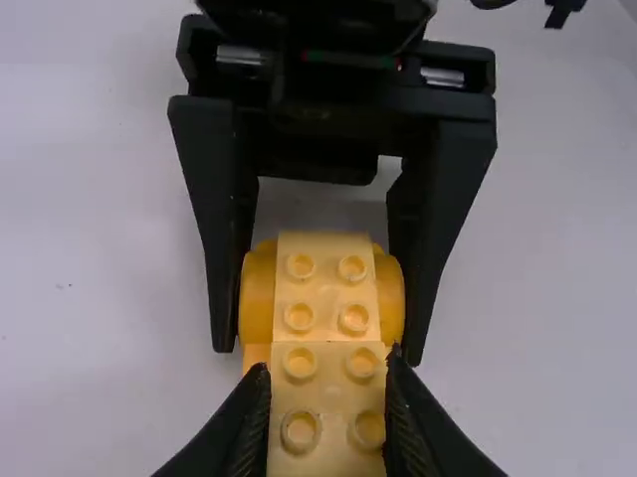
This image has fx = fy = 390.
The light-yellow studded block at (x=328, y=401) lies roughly 0.004 metres from the fingertips.
